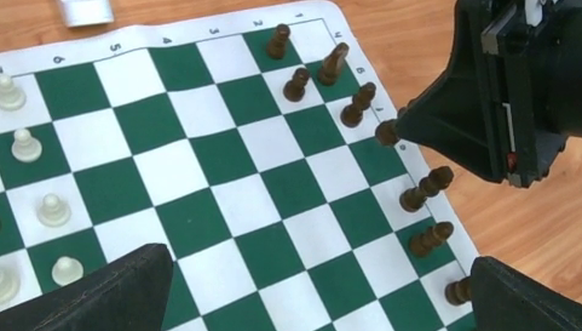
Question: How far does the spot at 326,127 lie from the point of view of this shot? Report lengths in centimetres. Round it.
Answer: 39 cm

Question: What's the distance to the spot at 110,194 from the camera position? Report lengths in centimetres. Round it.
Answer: 32 cm

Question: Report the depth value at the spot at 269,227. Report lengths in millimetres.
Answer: 344 mm

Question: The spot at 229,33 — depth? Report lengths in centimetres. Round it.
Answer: 41 cm

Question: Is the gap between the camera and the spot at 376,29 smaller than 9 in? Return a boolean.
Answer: False

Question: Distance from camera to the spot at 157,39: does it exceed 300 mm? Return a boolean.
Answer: True

